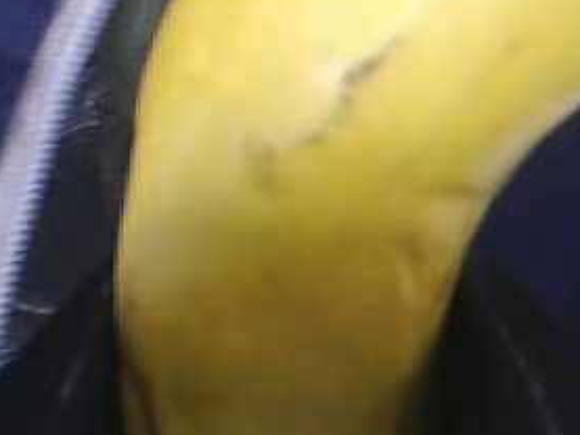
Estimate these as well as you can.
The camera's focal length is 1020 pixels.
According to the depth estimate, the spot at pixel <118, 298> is 0.104 m from the camera.
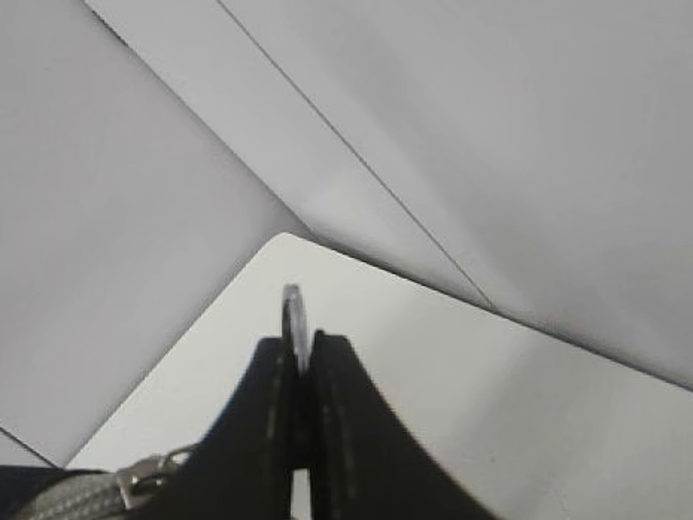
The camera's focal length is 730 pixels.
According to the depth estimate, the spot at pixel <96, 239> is 0.758 m from the camera.
